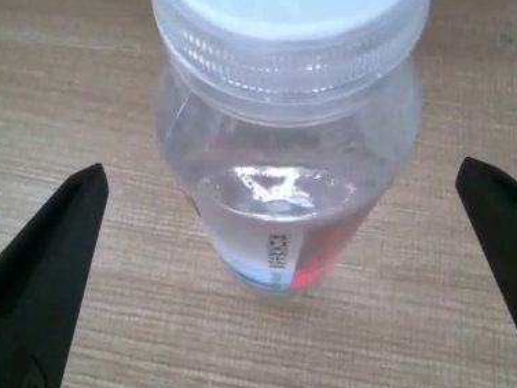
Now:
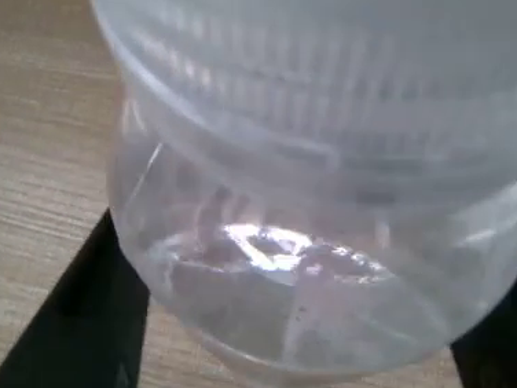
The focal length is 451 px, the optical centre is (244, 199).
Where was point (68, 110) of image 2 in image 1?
[70, 79]
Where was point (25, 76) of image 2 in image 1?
[31, 51]
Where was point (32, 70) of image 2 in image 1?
[36, 46]
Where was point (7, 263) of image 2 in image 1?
[28, 209]
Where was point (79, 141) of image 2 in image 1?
[82, 104]
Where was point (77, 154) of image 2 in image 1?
[81, 116]
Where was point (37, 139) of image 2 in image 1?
[46, 105]
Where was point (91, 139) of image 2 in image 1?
[92, 102]
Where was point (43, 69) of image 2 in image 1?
[46, 44]
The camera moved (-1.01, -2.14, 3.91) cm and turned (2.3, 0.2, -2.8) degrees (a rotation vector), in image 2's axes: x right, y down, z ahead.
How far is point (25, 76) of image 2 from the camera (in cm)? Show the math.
In image 1: (31, 51)
Lens distortion: small
With the camera's turn undone = (31, 51) rotated by (-2.3, -0.2, 2.8) degrees = (39, 60)
Shift in y = 60 - 76 = -16 px
Pixels from centre = 60 - 199 = -139 px
Depth = (focal length · move down - pixels from centre · move ahead) / shift = (451 · (-2.14) - (-139) · 3.91) / (-16) = (-965.14 - (-543.49)) / (-16) = -421.65 / (-16) = 26.4 cm
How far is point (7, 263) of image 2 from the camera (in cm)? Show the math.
In image 1: (28, 209)
Lens distortion: small
With the camera's turn undone = (28, 209) rotated by (-2.3, -0.2, 2.8) degrees = (25, 217)
Shift in y = 217 - 263 = -46 px
Pixels from centre = 217 - 199 = 18 px
Depth = (focal length · move down - pixels from centre · move ahead) / shift = (451 · (-2.14) - 18 · 3.91) / (-46) = (-965.14 - 70.38) / (-46) = -1035.52 / (-46) = 22.5 cm
